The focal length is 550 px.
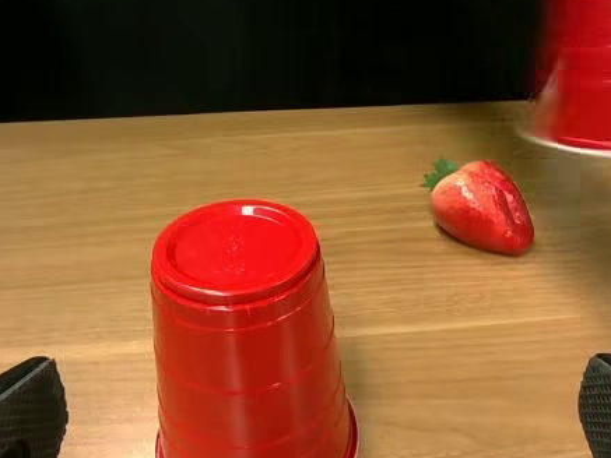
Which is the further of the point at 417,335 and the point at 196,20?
the point at 196,20

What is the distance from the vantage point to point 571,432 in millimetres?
262

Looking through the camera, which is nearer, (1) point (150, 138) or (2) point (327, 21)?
(1) point (150, 138)

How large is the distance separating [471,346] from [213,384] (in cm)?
17.2

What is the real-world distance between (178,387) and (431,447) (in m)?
0.13

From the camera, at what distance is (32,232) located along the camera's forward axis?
41.6 centimetres

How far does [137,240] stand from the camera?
0.40 metres

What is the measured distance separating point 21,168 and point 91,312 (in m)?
0.24

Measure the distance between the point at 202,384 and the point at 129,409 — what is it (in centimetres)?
10.7

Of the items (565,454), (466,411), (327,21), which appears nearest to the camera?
(565,454)

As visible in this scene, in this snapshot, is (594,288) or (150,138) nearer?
(594,288)

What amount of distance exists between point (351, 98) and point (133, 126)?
266mm

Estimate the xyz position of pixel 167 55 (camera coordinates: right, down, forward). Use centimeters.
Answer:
(-16.9, -21.3, 65.9)

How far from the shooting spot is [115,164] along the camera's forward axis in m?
0.51

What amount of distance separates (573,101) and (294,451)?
7.46 inches

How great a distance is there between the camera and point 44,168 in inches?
19.86

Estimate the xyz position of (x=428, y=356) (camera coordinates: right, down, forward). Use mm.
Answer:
(68, 71, 305)

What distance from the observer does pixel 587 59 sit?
0.23 metres

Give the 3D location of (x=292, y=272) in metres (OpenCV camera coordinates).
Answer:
(-0.004, 0.015, 0.188)

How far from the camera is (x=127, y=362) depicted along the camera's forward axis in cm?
30.7

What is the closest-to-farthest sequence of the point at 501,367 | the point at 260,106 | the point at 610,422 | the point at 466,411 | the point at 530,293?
the point at 610,422 → the point at 466,411 → the point at 501,367 → the point at 530,293 → the point at 260,106

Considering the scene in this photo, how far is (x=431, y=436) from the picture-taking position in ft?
0.86

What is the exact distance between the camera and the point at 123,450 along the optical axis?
0.26m
